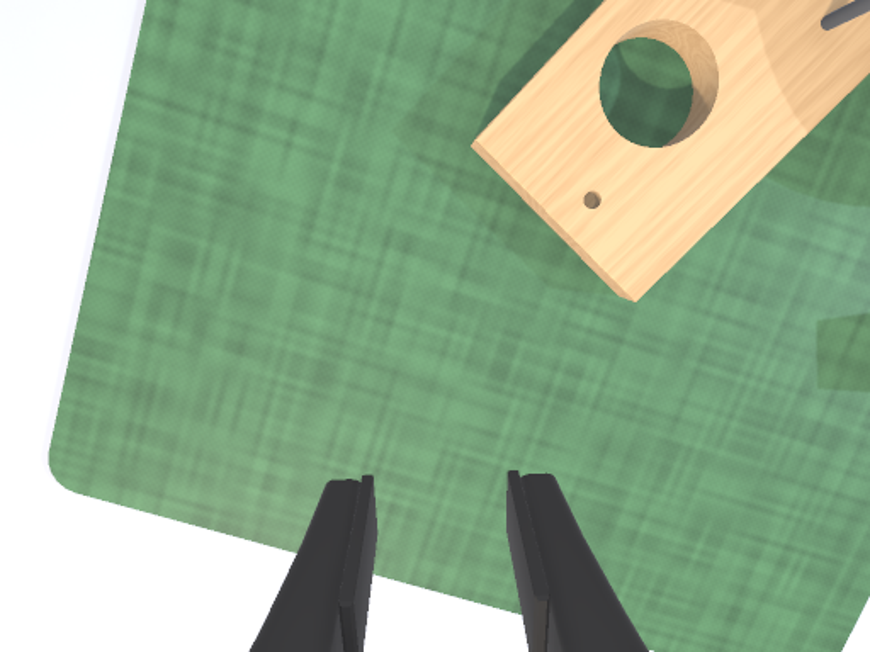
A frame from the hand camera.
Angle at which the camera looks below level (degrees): 79°
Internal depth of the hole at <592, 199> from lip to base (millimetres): 6 millimetres
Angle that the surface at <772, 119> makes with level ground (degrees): 0°
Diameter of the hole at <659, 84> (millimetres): 41 millimetres
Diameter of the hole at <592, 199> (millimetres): 6 millimetres
